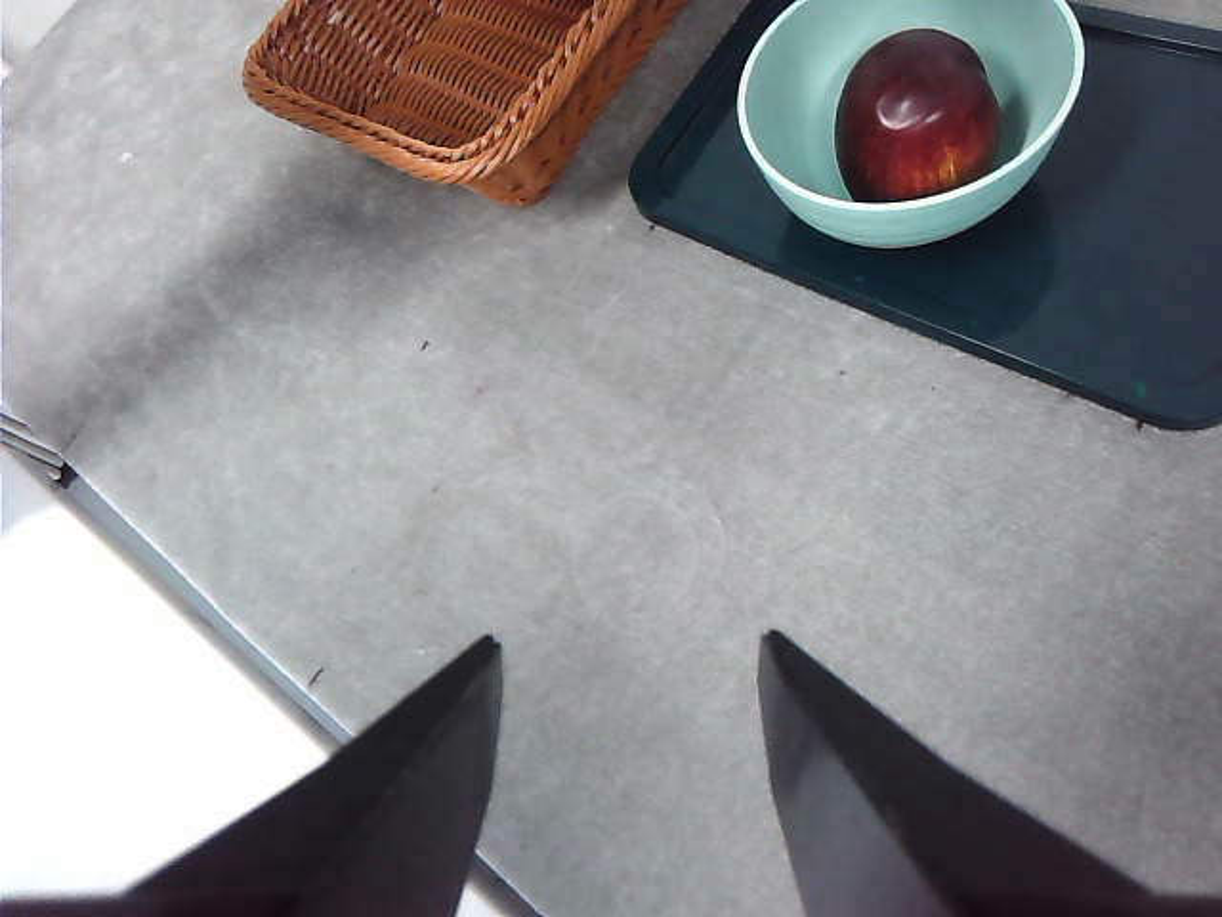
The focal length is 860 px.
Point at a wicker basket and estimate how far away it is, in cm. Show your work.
Location: (478, 94)
Endpoints: (254, 102), (606, 102)
Apparent size = 606 - 254 = 352 px
Actual size ≈ 17.4 cm
Depth = focal length · actual size / apparent size = 860 · 17.4 / 352 = 42.5 cm
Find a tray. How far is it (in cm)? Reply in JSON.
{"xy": [1083, 287], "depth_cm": 32.0}
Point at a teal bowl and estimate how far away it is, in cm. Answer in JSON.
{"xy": [1028, 46], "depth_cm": 31.9}
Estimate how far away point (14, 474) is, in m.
0.468
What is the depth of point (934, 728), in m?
0.281
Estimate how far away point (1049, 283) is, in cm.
32.5
